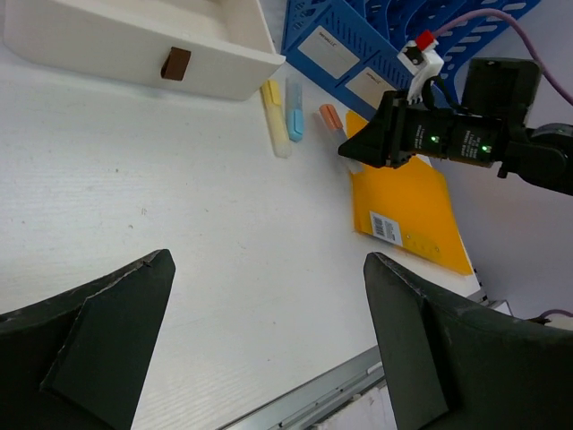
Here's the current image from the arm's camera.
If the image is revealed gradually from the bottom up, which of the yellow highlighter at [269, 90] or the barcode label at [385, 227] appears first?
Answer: the barcode label
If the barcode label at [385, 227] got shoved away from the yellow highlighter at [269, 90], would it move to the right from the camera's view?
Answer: yes
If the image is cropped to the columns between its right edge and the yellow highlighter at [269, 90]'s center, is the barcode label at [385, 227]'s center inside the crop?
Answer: yes
